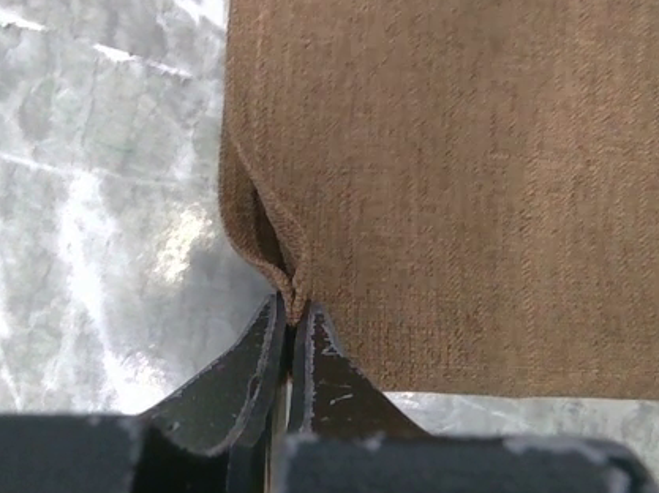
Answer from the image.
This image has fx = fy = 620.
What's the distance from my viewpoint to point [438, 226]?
17.3 cm
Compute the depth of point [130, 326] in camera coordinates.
17.5 cm
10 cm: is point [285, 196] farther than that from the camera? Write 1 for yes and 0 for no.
1
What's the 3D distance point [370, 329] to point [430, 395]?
3.0 cm
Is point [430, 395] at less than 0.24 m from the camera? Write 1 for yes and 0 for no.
1
